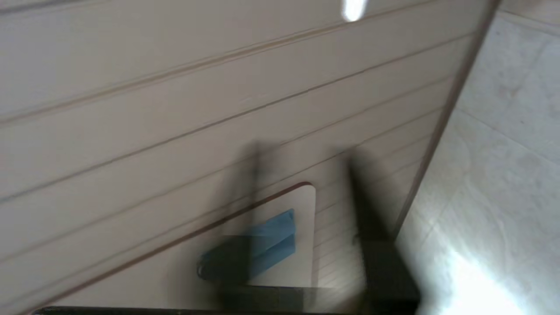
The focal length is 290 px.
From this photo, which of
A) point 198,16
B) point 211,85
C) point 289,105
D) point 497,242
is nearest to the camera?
point 198,16

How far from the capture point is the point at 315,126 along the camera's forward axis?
71.2cm

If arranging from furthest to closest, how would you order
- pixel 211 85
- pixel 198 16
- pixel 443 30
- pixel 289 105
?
pixel 443 30
pixel 289 105
pixel 211 85
pixel 198 16

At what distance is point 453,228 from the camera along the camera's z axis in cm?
116.3

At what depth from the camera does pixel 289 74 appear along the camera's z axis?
1.909 feet

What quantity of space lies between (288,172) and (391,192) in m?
0.590

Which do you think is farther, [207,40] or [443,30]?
[443,30]

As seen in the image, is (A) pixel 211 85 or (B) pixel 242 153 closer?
(A) pixel 211 85

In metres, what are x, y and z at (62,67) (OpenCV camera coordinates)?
(-0.298, -0.129, 0.385)

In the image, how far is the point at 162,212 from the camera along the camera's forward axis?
62.2 centimetres

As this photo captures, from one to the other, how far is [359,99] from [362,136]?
0.141 m

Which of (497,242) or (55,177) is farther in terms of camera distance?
(497,242)

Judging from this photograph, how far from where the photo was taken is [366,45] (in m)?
0.641

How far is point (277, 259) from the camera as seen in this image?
953 millimetres

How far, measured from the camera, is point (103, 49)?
0.396 meters

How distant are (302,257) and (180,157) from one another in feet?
2.208

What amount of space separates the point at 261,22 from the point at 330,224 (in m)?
0.747

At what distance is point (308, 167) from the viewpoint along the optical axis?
2.592 feet

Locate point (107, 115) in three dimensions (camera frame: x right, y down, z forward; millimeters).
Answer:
(-274, -75, 449)

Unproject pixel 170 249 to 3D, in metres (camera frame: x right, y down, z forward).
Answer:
(-0.265, 0.210, 0.684)

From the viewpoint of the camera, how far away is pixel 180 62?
46.0 centimetres

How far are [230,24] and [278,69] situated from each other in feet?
0.436

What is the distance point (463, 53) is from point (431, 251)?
873 mm
